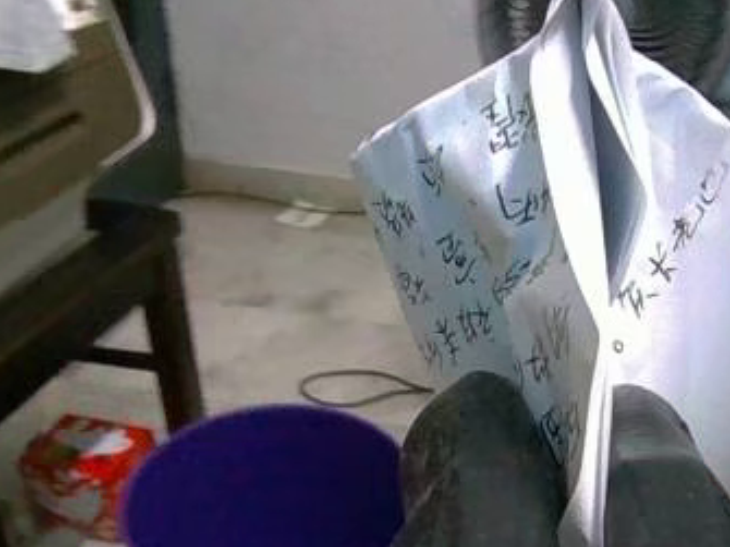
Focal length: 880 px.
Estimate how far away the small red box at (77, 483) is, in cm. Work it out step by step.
Real size: about 14.1 cm
Edge pixels: (67, 526), (95, 418)
Apparent size = sqrt((95 - 67)^2 + (526 - 418)^2) = 112 px
Distance = focal length * real size / apparent size = 880 * 14.1 / 112 = 110.8 cm
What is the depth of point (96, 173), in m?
0.823
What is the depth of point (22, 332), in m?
0.785
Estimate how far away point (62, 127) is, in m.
0.771
